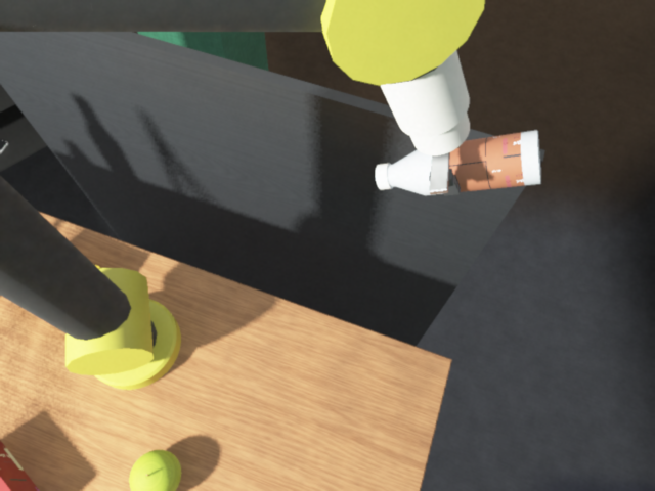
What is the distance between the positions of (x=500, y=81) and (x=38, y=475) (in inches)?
86.00

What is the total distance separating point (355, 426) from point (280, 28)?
0.583m

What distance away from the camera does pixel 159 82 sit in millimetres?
806

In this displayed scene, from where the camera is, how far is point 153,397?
2.384 feet

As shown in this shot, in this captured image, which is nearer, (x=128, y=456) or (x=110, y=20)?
(x=110, y=20)

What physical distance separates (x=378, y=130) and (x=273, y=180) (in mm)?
294

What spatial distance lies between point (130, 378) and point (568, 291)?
59.14 inches

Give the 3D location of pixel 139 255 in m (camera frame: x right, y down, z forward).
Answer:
(-0.332, 0.017, 0.838)

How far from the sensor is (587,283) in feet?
5.550

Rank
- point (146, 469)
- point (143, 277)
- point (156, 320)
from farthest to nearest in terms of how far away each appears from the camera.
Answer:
point (156, 320), point (143, 277), point (146, 469)

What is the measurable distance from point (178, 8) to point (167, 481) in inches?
23.04

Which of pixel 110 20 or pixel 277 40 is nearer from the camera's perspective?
pixel 110 20

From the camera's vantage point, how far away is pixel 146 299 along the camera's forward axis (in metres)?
0.674

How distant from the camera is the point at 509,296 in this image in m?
1.662

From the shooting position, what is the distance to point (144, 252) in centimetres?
84.1

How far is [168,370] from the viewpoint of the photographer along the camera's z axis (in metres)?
0.742

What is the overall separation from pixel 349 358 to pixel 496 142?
16.62 inches

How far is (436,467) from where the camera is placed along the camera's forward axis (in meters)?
1.400

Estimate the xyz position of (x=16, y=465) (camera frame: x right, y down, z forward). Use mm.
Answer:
(-438, 311, 668)

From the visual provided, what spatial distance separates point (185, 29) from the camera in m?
0.292

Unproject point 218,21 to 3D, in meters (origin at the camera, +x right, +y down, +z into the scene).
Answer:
(-0.066, -0.135, 0.286)

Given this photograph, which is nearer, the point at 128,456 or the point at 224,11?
the point at 224,11

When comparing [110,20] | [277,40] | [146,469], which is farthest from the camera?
[277,40]
